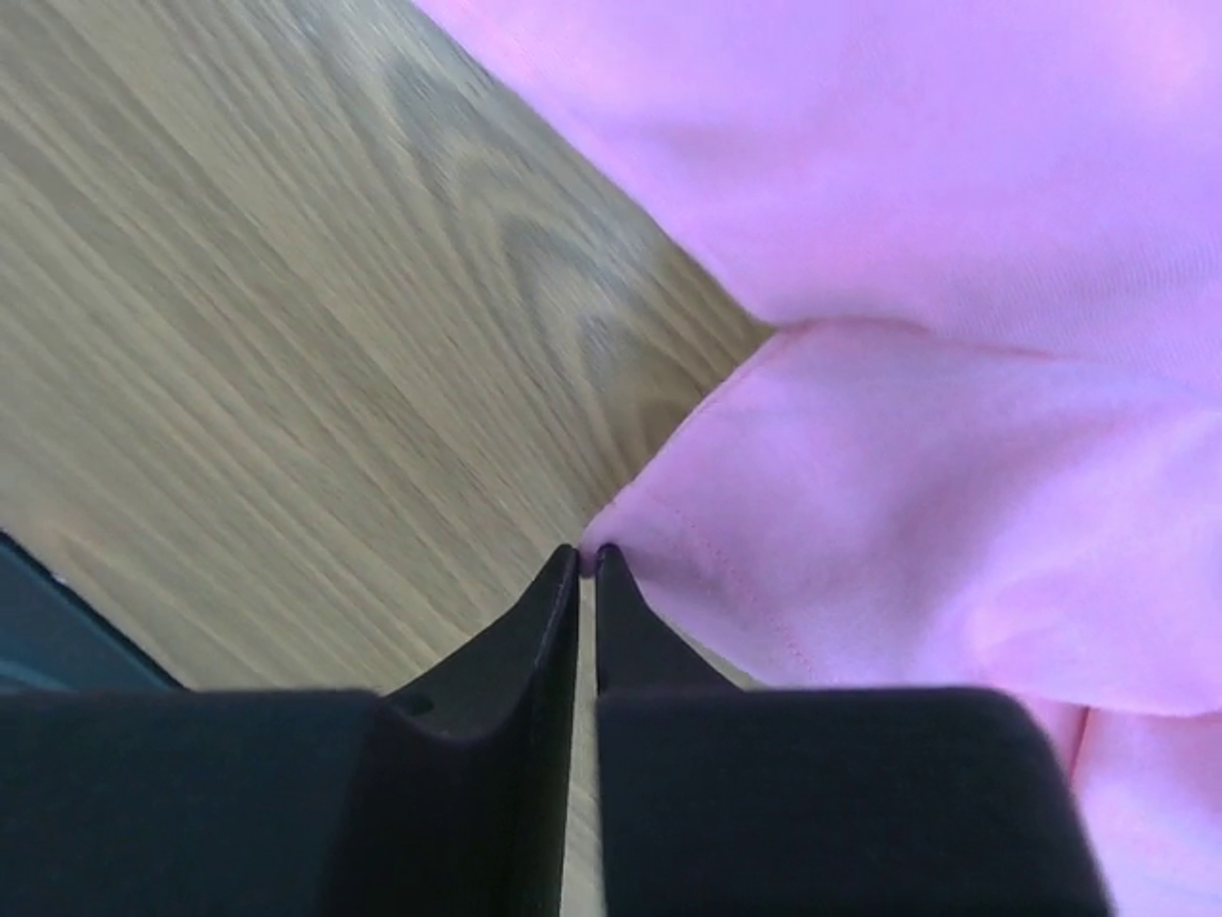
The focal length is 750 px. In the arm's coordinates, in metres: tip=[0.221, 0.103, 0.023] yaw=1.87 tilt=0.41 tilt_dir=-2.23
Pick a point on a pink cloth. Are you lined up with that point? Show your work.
Pink cloth: pixel (951, 482)
Going straight down, the gripper lands at: (598, 533)
Offset right in the picture ≈ 0.064 m
Offset up in the picture ≈ 0.022 m
Picture right, in the arm's axes = (cos(yaw), sin(yaw)) = (cos(1.87), sin(1.87)) = (-0.295, 0.956)
Picture up, in the arm's axes = (-sin(yaw), cos(yaw)) = (-0.956, -0.295)
Move = offset right × picture right + offset up × picture up = 0.064 × (-0.295, 0.956) + 0.022 × (-0.956, -0.295) = (-0.040, 0.055) m
Goal = tip + move = (0.221, 0.103) + (-0.040, 0.055) = (0.181, 0.158) m
Length of the move = √((-0.040)² + 0.055²) = 0.068 m
Lined up (within 0.02 m)? 0.068 ≥ 0.02, so no
